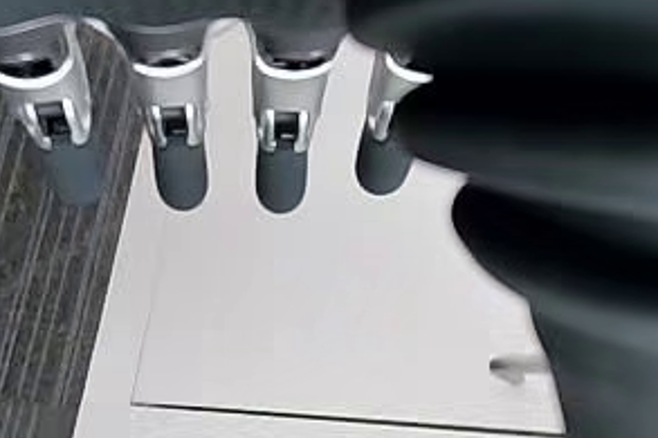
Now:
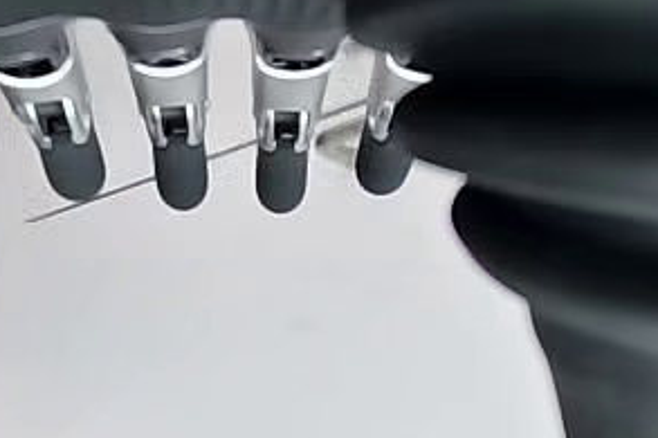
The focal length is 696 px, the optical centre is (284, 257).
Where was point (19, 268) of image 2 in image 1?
out of view
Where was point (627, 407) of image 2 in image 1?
on the gripper
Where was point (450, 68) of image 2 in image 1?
on the gripper
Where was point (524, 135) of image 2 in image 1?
on the gripper
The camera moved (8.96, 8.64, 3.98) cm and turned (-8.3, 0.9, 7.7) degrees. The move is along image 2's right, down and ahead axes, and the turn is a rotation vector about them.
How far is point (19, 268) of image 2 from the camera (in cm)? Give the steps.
Same point in image 1: out of view, so can't triangulate
Depth by eye ~ 62.0 cm
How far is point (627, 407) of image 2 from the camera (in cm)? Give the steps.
Same point in image 1: it moves with the camera, so can't triangulate
Depth by eye ~ 6.8 cm
